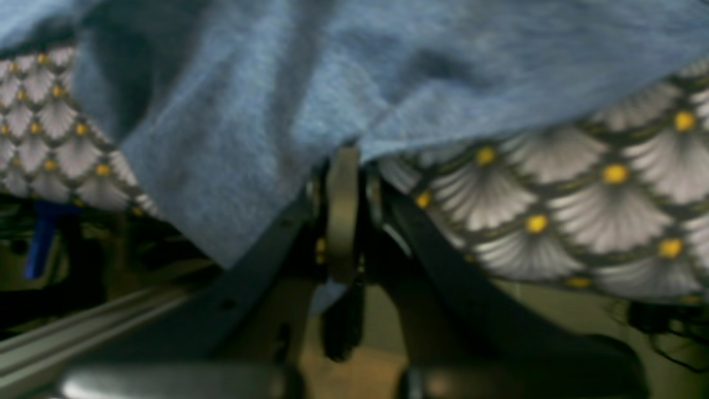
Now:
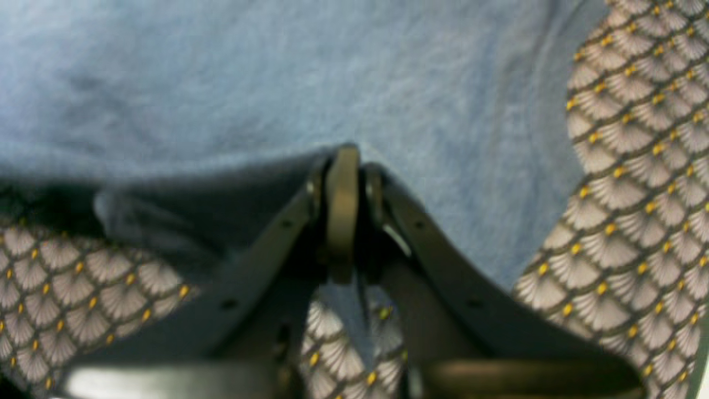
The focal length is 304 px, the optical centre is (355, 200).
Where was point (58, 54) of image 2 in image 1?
out of view
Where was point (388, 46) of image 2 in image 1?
out of view
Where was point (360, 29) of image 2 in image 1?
out of view
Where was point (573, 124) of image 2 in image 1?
out of view
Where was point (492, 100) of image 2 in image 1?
out of view
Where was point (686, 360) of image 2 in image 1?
out of view
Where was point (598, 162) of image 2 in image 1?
out of view
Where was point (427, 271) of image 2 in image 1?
on the gripper
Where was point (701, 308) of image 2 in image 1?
out of view
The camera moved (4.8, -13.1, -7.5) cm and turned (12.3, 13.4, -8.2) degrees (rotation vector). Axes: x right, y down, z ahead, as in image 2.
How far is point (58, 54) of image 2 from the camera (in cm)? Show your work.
In image 1: out of view, so can't triangulate
Depth ≈ 24.2 cm
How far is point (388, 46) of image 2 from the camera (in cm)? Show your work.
In image 1: out of view, so can't triangulate
Depth ≈ 23.4 cm
